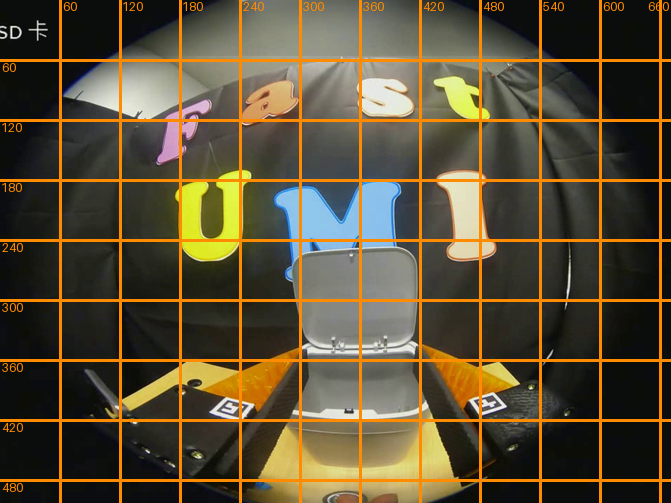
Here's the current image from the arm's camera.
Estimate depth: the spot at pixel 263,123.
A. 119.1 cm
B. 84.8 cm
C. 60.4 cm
C
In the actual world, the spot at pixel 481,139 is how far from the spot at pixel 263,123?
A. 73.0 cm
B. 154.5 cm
A
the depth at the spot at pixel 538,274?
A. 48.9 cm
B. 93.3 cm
A
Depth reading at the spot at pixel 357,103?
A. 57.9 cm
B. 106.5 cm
A
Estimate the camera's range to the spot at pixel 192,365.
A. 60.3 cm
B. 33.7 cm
A
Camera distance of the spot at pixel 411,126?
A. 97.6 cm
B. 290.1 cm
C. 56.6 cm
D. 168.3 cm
C
